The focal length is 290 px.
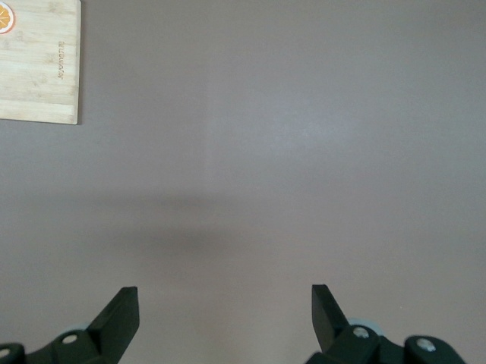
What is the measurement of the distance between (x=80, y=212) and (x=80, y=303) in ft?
0.645

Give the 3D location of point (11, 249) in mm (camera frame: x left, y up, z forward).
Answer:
(492, -139, 613)

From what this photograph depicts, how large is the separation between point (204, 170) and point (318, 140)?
0.240 metres

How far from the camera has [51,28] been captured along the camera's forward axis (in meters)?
0.564

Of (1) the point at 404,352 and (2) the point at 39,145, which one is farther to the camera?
(2) the point at 39,145

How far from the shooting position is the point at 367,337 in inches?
3.95

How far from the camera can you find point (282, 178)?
60.3 centimetres

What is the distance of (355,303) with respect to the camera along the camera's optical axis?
62.7 centimetres

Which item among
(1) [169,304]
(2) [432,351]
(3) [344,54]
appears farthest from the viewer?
(1) [169,304]

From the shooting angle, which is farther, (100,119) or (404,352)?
(100,119)

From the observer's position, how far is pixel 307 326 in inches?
24.88

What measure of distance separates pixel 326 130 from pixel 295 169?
0.333ft

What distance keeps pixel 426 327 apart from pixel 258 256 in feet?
1.314

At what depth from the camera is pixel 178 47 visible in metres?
0.579

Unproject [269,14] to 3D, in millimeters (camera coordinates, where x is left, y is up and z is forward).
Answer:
(-48, 332, 575)

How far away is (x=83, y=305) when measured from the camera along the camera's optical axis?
24.60 inches

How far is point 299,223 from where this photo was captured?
61.2cm
